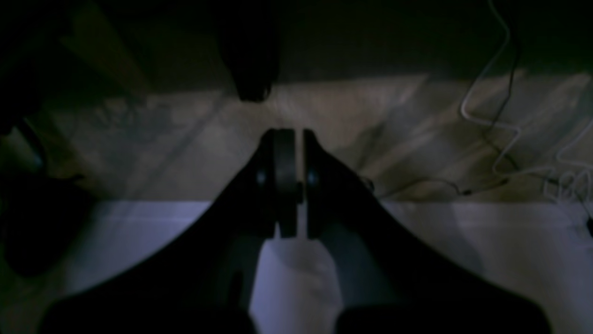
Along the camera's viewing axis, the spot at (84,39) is 23.6 inches out.
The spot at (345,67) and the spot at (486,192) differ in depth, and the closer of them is the spot at (345,67).
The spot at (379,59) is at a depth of 23.7 inches.
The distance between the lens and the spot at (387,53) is 23.2 inches.
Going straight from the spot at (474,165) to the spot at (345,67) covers 24.9 inches.
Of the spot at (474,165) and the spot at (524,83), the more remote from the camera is the spot at (474,165).
